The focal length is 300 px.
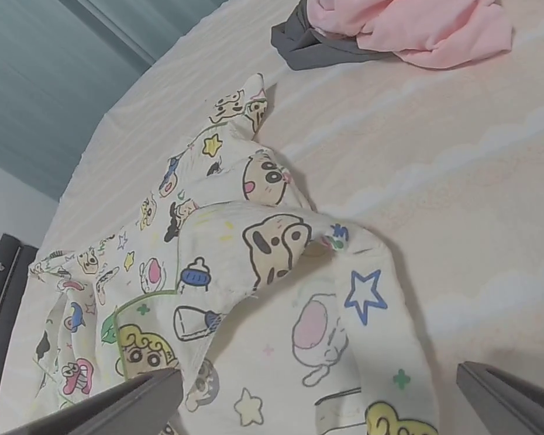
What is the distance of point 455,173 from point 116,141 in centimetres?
84.1

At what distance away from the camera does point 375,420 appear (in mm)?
108

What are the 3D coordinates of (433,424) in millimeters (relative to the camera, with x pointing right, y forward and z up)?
(61, 93, -82)

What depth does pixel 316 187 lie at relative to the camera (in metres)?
0.204

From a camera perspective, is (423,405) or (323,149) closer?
(423,405)

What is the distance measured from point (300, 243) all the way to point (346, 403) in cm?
8.2

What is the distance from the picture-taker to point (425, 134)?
0.168m

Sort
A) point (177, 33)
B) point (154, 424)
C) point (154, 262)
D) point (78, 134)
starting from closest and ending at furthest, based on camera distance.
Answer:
point (154, 424) < point (154, 262) < point (177, 33) < point (78, 134)

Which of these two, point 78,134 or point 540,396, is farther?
point 78,134

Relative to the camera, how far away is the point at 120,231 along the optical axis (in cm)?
41.3

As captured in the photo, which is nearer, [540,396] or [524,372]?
[540,396]

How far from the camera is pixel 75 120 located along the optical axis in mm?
1677

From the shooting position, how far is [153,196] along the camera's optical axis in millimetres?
366

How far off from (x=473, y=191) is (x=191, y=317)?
17.3cm

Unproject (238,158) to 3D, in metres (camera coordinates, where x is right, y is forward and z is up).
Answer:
(-0.030, 0.270, 0.053)

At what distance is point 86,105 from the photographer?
5.238 ft

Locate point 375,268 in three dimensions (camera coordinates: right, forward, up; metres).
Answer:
(0.052, 0.145, -0.026)

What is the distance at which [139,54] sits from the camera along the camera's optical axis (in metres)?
1.388

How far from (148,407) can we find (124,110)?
1.108 m

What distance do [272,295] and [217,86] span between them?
37.5 cm

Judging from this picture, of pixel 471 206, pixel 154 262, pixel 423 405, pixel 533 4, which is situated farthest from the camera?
pixel 154 262

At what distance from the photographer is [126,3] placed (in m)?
1.175

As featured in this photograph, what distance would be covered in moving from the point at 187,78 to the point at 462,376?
67.6 centimetres
